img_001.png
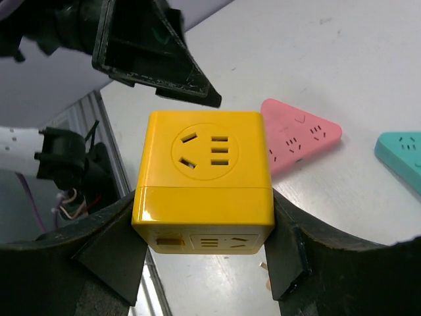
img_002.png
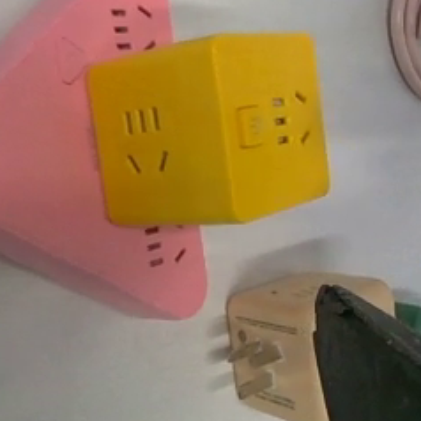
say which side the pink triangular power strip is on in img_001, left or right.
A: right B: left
A
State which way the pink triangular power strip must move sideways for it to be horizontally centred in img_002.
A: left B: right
B
